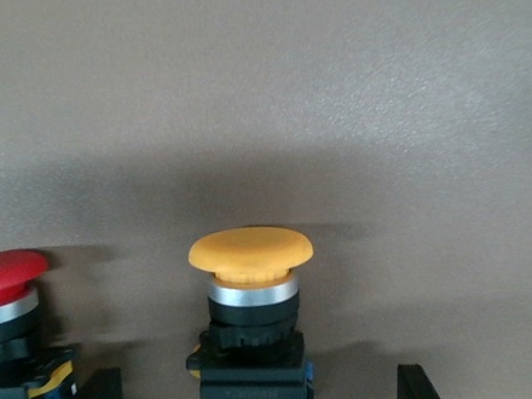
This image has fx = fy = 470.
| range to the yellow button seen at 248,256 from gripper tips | 48 millimeters |
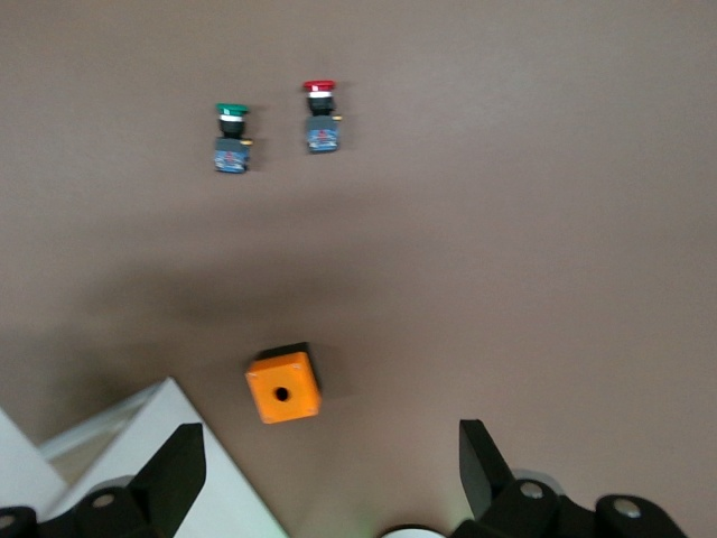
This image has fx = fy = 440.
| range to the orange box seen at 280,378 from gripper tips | 408 millimeters |
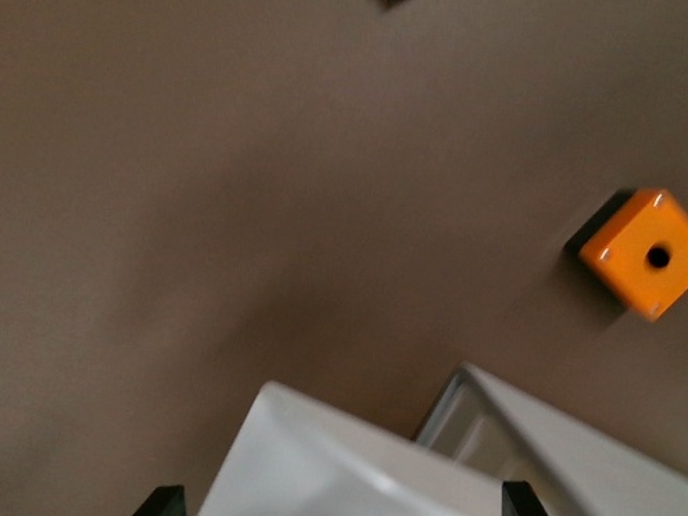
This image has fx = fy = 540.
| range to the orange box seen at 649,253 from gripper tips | 363 millimeters |
